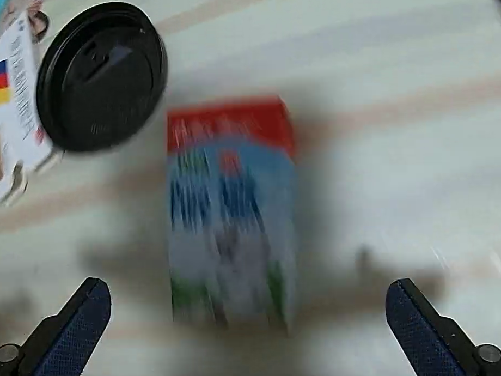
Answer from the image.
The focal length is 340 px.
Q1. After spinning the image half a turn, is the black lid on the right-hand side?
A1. Yes

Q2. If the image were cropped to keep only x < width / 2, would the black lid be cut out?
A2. No

